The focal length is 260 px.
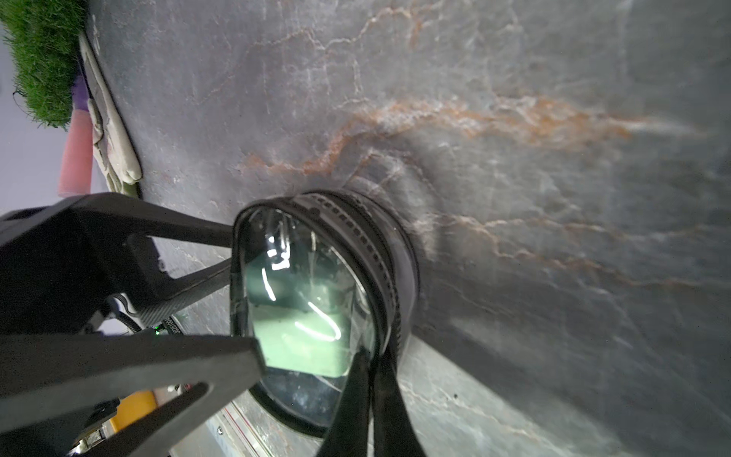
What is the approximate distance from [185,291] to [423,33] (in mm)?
140

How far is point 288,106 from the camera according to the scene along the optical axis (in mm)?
121

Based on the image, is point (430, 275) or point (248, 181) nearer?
point (430, 275)

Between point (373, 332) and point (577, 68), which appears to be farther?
point (373, 332)

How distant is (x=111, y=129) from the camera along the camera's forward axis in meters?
0.277

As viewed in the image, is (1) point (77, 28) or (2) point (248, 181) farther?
(1) point (77, 28)

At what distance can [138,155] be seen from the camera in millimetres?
270

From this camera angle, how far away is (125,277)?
0.365ft

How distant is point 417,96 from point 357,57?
0.028m

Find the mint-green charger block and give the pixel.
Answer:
(301, 336)

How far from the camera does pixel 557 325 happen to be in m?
0.075

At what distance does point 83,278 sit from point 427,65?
15.0 cm

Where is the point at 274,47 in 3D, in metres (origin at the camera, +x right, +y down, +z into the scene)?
(-0.043, -0.074, 0.117)

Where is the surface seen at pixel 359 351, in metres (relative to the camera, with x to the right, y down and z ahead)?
(-0.002, 0.041, 0.086)

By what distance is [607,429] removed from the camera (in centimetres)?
7.4

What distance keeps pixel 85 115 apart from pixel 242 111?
326mm

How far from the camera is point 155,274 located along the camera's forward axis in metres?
0.117

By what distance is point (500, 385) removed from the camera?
9.0 centimetres
